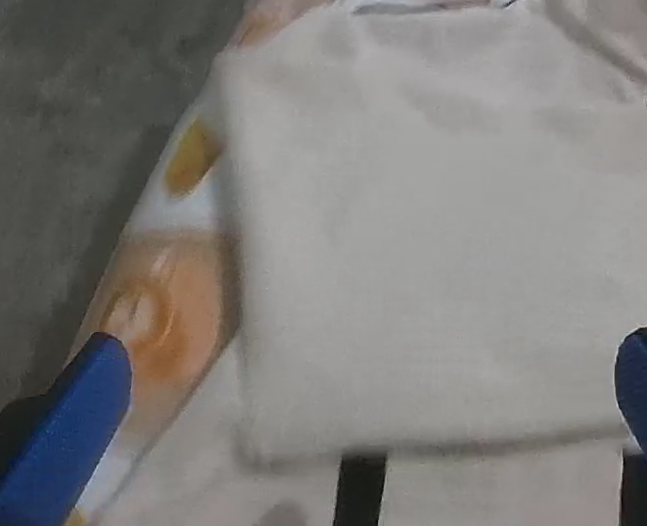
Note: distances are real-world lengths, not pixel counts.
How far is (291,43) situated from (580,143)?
157mm

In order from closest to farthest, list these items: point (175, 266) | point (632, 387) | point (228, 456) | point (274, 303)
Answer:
point (632, 387) < point (228, 456) < point (274, 303) < point (175, 266)

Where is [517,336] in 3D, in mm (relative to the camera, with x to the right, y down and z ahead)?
(76, 31, 230)

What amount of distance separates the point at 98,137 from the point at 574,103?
33.18 inches

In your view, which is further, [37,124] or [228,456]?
[37,124]

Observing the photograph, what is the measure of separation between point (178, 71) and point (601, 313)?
949 mm

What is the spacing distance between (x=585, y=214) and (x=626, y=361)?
0.170 meters

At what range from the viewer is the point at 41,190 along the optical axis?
894mm

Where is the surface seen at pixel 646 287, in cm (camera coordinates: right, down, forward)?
(14.1, 1.5, 23.7)

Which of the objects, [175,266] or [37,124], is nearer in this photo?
[175,266]

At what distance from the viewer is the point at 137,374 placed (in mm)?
233

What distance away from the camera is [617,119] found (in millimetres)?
277

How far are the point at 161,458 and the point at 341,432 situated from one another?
6.5 centimetres

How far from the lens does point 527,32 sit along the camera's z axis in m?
0.307

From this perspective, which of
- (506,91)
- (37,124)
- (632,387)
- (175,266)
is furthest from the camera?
(37,124)

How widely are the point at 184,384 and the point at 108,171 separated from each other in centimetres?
76.4

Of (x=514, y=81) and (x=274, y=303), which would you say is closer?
(x=274, y=303)

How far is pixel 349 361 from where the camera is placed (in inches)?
8.70

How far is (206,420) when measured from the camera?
0.206 meters

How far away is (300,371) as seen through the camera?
0.215 meters

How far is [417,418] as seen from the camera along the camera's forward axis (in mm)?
213

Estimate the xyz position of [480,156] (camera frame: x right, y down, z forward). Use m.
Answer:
(0.073, -0.049, 0.271)

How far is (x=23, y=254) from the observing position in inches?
32.91
